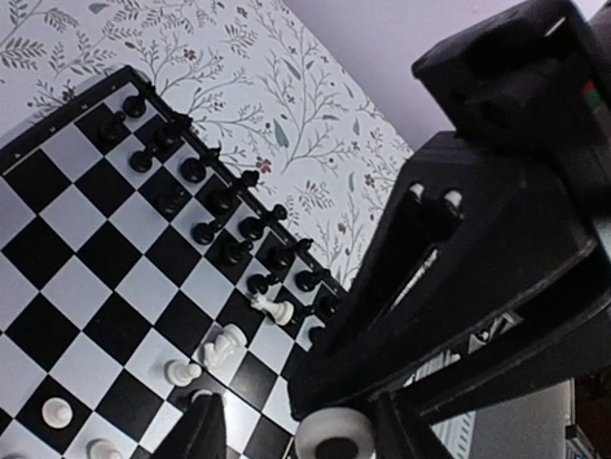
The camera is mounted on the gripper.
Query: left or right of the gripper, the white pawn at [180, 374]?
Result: left
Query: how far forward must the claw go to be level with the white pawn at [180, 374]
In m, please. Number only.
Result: 0.10
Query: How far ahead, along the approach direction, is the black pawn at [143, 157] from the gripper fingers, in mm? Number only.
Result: 203
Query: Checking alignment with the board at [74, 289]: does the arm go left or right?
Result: left
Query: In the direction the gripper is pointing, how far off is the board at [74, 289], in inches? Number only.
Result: 4
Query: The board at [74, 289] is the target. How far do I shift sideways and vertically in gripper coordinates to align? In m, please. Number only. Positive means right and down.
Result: (-0.13, 0.06)
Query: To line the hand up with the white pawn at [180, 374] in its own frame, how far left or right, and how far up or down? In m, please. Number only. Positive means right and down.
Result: (-0.07, 0.11)
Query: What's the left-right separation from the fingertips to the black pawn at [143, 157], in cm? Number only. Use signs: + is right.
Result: -11
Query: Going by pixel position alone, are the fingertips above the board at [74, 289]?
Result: no
